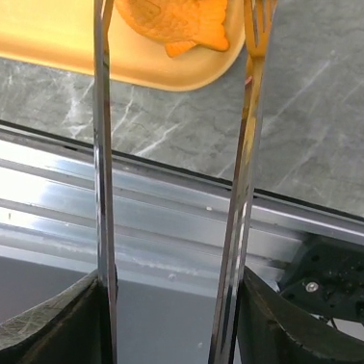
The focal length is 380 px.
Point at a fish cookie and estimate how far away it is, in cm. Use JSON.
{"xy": [171, 22], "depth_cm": 18.0}
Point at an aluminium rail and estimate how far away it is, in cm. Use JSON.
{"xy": [17, 191], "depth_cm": 24.1}
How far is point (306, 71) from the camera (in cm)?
21.4
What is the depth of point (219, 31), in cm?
18.8
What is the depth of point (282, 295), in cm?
30.0
